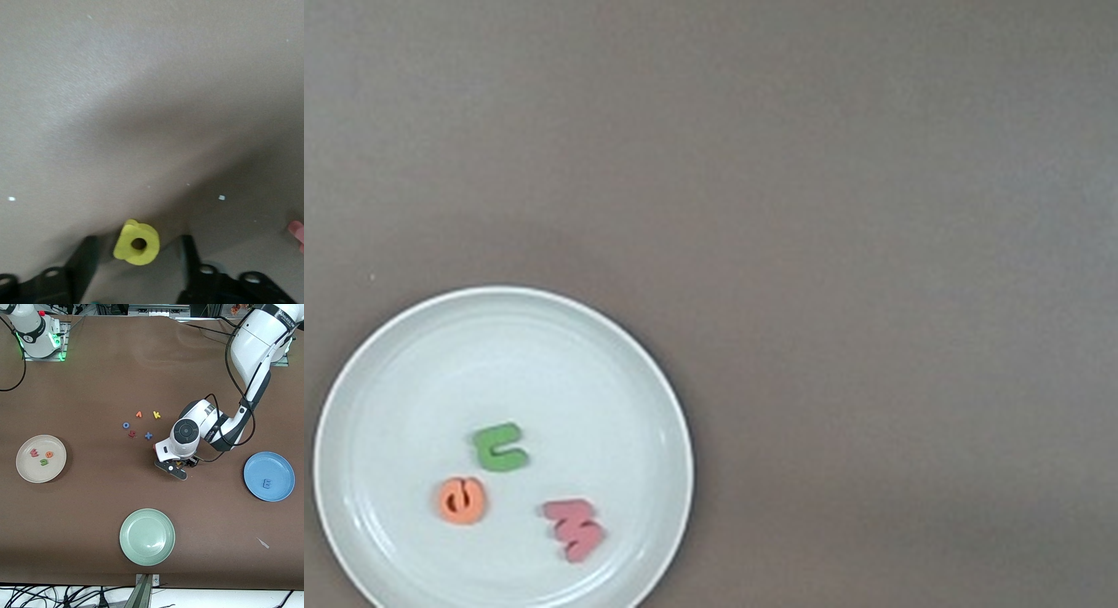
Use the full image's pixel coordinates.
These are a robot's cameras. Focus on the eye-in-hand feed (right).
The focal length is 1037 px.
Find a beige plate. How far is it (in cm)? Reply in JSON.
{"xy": [369, 537], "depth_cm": 56.3}
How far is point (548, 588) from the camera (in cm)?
56.7
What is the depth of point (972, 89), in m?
0.524
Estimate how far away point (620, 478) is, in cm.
55.5
